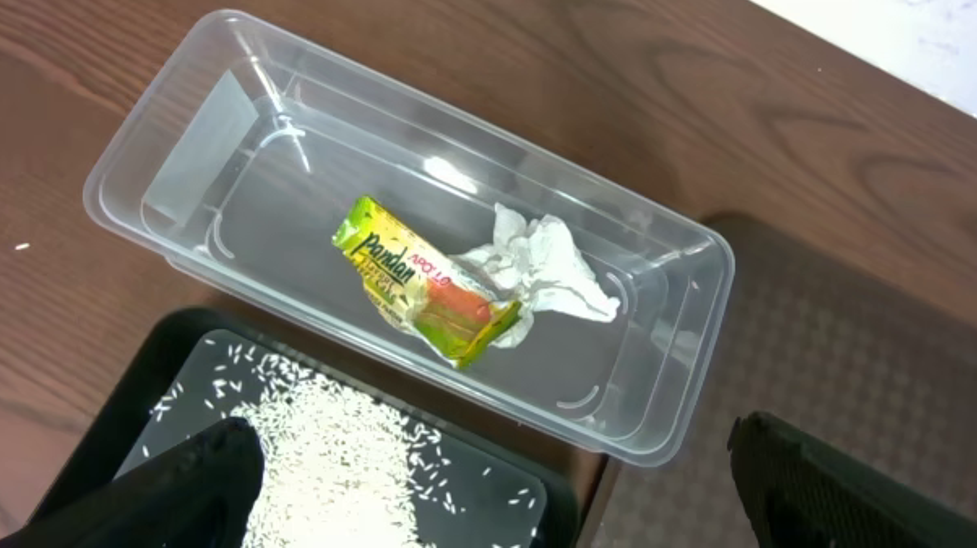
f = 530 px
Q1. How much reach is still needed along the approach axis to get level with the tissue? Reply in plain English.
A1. The tissue lies ahead of the gripper tips, along the gripper axis, by 23.2 cm.

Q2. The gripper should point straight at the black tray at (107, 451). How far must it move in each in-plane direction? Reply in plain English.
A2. Along its own axes, the gripper should go toward the black tray by 22.2 cm to the left and 16.1 cm down.

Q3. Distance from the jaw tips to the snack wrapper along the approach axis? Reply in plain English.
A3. In the gripper's forward direction, the gap from the tips to the snack wrapper measures 21.9 cm.

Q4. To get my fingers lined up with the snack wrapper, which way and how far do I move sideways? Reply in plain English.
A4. The off-center distance of the snack wrapper from the gripper centerline is 3.8 cm to the left.

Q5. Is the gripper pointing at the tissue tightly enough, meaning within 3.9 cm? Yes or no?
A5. no

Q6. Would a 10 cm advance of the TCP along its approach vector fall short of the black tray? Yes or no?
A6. yes

